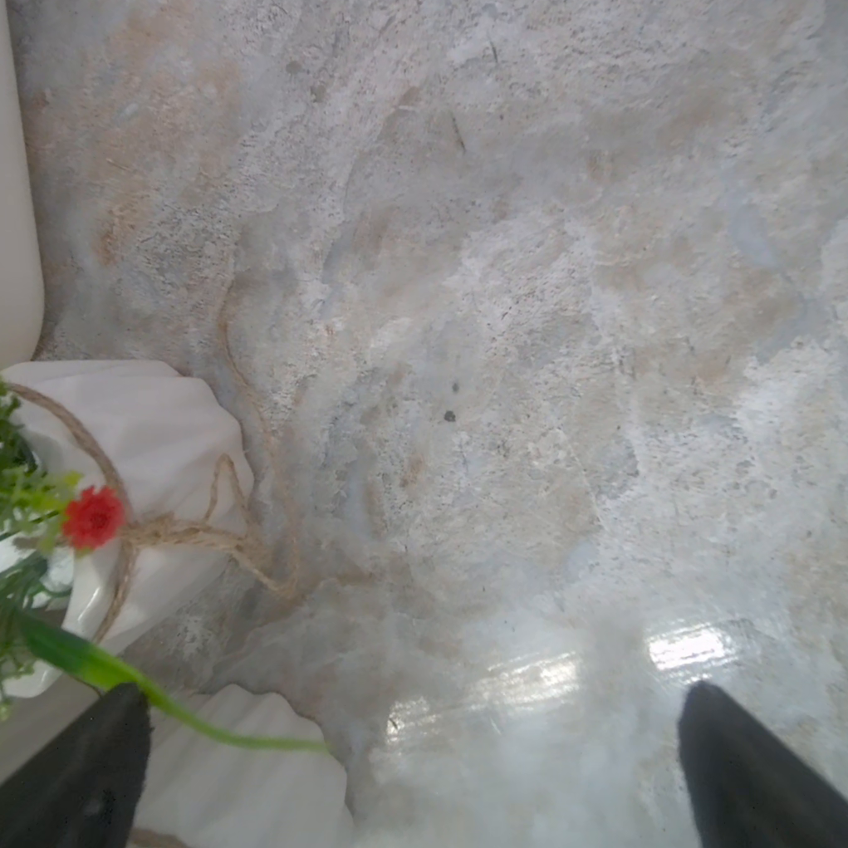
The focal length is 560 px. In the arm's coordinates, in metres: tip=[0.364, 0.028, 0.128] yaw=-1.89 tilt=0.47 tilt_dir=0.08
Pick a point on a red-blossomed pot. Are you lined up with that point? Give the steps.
Red-blossomed pot: pixel (154, 419)
Going straight down, the gripper lands at: (489, 524)
Gap right in the picture ≈ -0.108 m
Gap up in the picture ≈ 0.040 m
Picture right, in the arm's axes = (cos(yaw), sin(yaw)) = (cos(-1.89), sin(-1.89)) = (-0.314, -0.949)
Picture up, in the arm's axes = (-sin(yaw), cos(yaw)) = (0.949, -0.314)
Move = gap right × picture right + gap up × picture up = -0.108 × (-0.314, -0.949) + 0.040 × (0.949, -0.314) = (0.072, 0.090) m
New position = tip + move = (0.364, 0.028) + (0.072, 0.090) = (0.436, 0.118) m
Length of the move = √(0.072² + 0.090²) = 0.115 m
Lined up (within 0.02 m)? 0.115 ≥ 0.02, so no
